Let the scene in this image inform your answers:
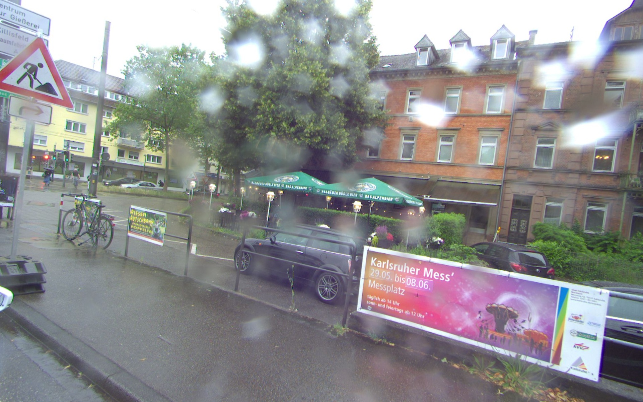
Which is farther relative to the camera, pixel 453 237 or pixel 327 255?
pixel 453 237

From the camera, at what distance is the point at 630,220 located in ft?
62.4

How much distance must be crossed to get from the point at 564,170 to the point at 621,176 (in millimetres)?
2689

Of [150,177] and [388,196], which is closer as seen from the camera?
[388,196]

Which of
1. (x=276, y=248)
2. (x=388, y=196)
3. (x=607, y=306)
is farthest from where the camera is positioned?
(x=388, y=196)

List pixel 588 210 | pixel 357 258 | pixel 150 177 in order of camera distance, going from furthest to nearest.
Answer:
pixel 150 177, pixel 588 210, pixel 357 258

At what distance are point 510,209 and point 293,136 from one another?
589 inches

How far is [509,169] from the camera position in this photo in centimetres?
2199

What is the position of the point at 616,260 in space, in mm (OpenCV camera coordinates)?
(15321, 2545, 17227)

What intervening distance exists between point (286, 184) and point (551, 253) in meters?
12.4

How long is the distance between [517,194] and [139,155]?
54111 millimetres

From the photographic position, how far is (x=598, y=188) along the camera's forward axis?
19.6 metres

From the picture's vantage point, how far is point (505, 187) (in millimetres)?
22138

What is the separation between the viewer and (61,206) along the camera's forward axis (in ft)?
27.7

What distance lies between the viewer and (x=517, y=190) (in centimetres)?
2166

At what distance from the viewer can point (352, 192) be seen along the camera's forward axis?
45.1ft

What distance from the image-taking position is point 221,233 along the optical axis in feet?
51.2

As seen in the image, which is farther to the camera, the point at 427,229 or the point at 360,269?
the point at 427,229

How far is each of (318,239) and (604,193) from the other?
824 inches

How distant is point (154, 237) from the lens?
6.33m

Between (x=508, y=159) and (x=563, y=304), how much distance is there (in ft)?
71.8

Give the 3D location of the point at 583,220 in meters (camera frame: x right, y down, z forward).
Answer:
(15.84, 0.62, 20.09)

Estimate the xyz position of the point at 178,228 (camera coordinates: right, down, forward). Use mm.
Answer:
(-6653, 841, 15226)
